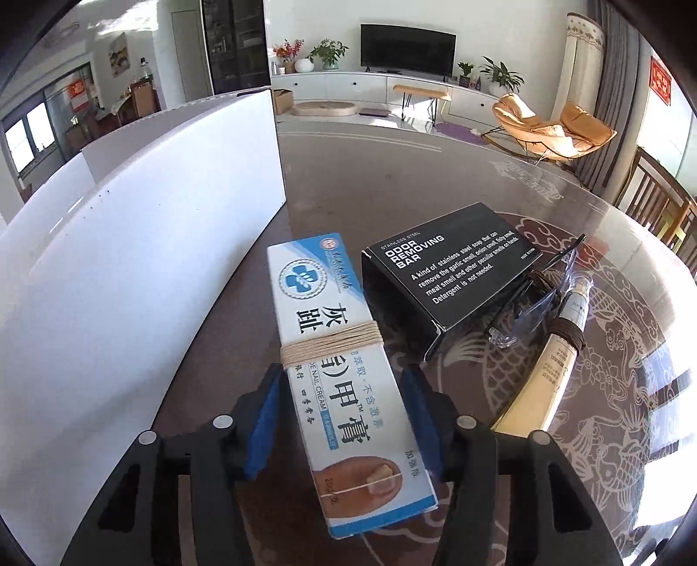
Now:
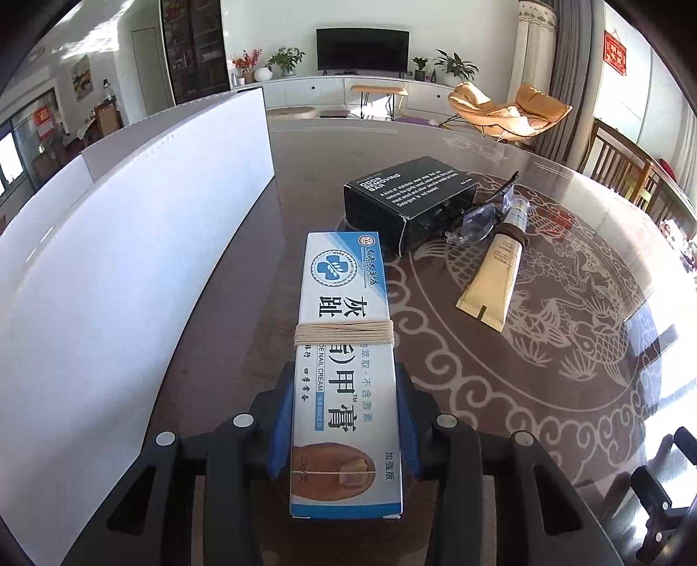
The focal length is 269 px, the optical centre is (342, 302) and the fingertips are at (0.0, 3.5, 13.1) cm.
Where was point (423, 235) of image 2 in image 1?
[461, 332]
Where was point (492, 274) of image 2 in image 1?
[534, 399]
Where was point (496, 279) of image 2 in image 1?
[537, 405]
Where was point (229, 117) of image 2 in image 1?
[233, 125]
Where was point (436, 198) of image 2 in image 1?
[487, 288]
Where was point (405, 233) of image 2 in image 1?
[438, 342]
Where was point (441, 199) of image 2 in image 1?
[493, 290]
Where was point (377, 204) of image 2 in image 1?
[405, 294]
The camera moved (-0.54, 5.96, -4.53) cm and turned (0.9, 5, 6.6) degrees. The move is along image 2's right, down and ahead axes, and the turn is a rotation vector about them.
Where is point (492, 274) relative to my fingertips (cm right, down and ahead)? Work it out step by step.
In image 1: (534, 399)
Lens distortion: too large to triangulate
Estimated depth ≈ 16.1 cm
Right of the camera ≈ 10.1 cm
Down from the camera ≈ -1.9 cm
Offset = (right, down, depth) - fingertips = (10.1, -1.9, 16.1) - (0.0, 3.5, 13.1) = (10.1, -5.4, 3.0) cm
Would closing now pinch that exact spot? no
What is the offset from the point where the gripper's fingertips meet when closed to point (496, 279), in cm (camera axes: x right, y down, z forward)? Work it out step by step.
In image 1: (537, 405)
Lens distortion: too large to triangulate
Estimated depth ≈ 15.9 cm
Right of the camera ≈ 10.3 cm
Down from the camera ≈ -1.5 cm
Offset = (right, down, depth) - fingertips = (10.3, -1.5, 15.9) - (0.0, 3.5, 13.1) = (10.3, -5.0, 2.8) cm
Would closing now pinch that exact spot? no
